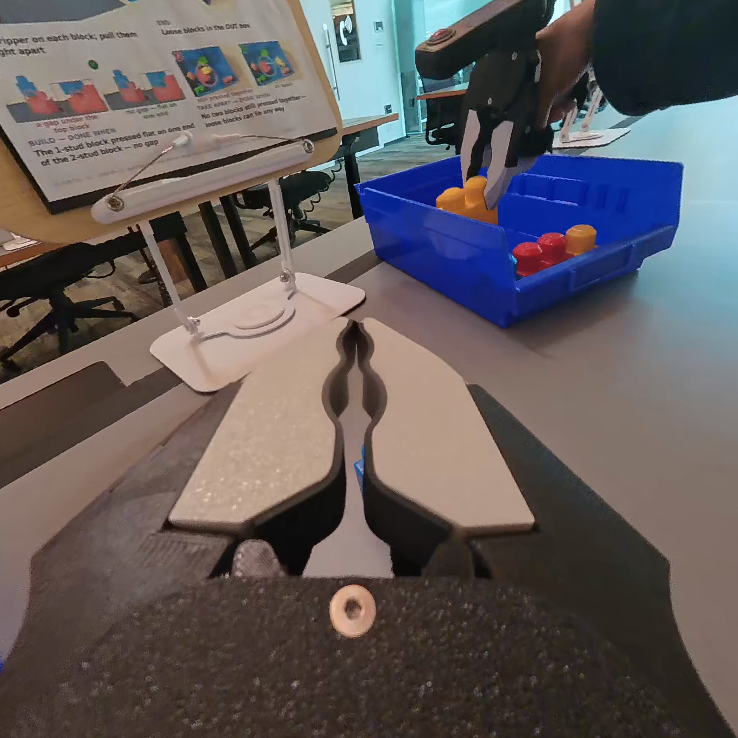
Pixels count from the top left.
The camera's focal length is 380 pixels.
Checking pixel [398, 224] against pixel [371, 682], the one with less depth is pixel [371, 682].
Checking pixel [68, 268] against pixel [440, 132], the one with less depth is pixel [68, 268].
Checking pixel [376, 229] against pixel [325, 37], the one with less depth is pixel [376, 229].
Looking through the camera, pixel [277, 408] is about 87 mm away.
